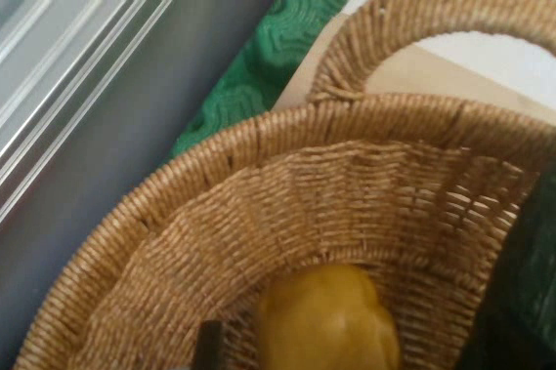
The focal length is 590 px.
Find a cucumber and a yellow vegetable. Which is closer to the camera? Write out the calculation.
Cucumber: pixel (531, 256), depth ≈ 19.7 cm
Yellow vegetable: pixel (328, 347), depth ≈ 22.0 cm
Depths: 19.7 < 22.0
Closer: cucumber
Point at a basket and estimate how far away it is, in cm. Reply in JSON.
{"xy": [401, 185], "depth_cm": 25.7}
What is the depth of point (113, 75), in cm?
44.3
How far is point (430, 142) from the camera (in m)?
0.233
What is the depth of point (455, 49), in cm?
31.7
